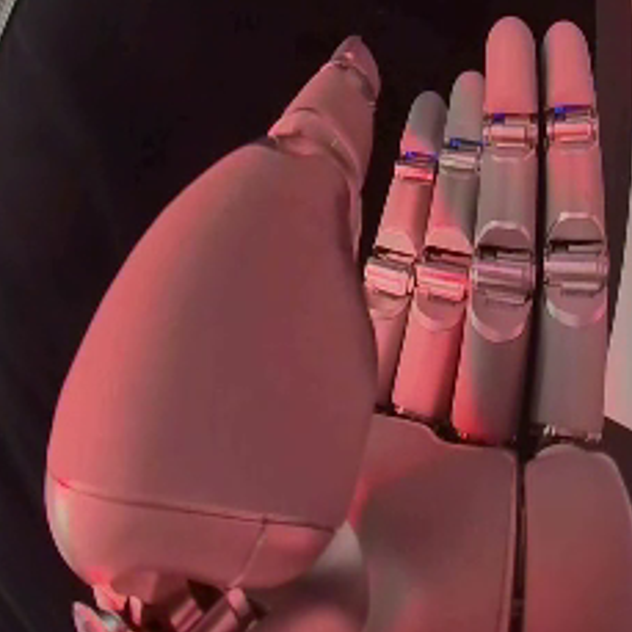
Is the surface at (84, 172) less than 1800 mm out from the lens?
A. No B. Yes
B
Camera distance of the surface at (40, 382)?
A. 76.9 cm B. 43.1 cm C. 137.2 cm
A
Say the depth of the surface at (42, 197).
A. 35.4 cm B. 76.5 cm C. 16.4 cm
B
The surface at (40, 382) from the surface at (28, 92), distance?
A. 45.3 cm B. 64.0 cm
B
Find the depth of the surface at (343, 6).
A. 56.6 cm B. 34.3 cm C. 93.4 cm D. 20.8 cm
A
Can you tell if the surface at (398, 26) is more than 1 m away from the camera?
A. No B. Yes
A
